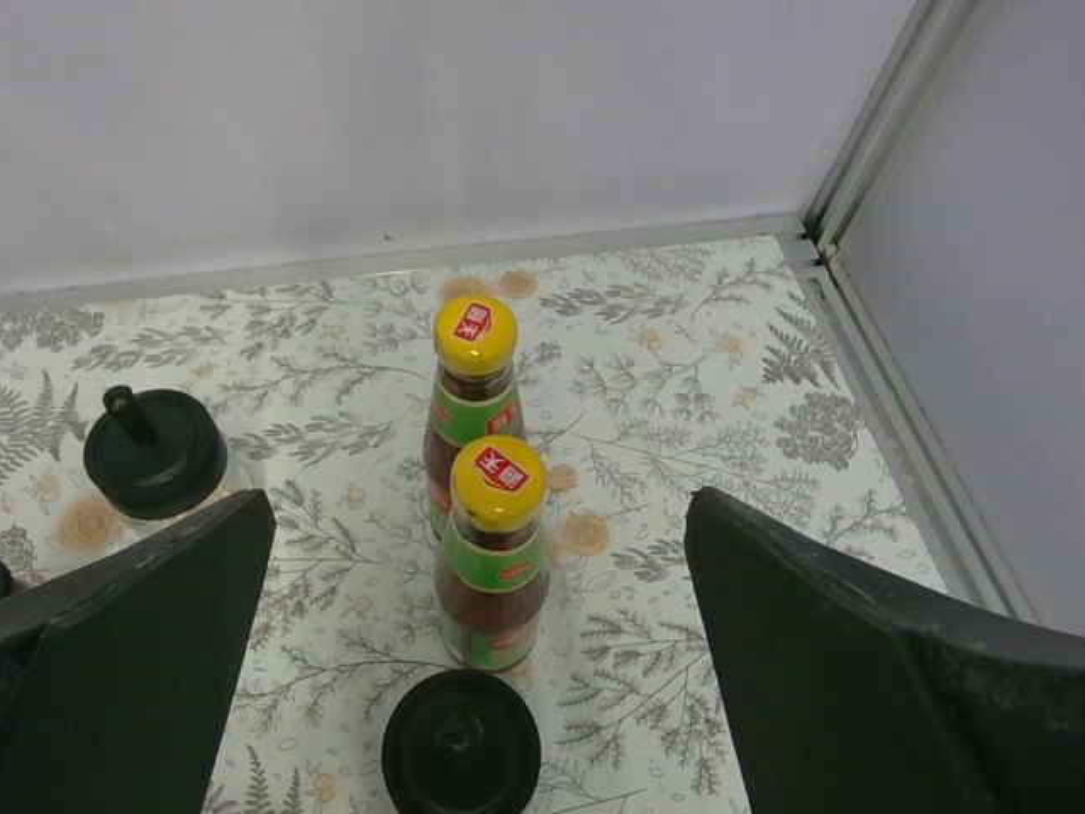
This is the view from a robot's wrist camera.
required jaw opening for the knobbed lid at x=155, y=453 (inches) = 2.6
